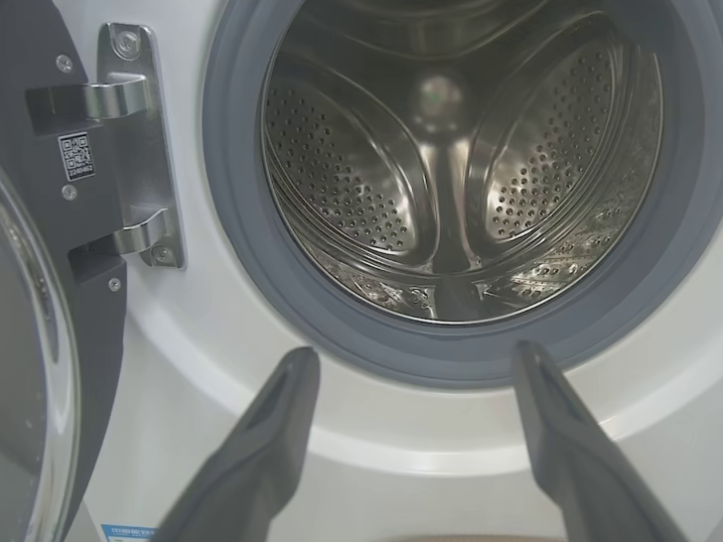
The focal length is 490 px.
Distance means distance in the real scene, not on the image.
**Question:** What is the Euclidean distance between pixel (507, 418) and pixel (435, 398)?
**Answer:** Approx. 2.6 inches.

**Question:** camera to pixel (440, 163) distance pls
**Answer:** Approx. 24.8 inches.

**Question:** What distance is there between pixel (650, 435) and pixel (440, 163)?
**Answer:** Approx. 15.9 inches.

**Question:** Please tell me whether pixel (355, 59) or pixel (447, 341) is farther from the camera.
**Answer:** Pixel (355, 59).

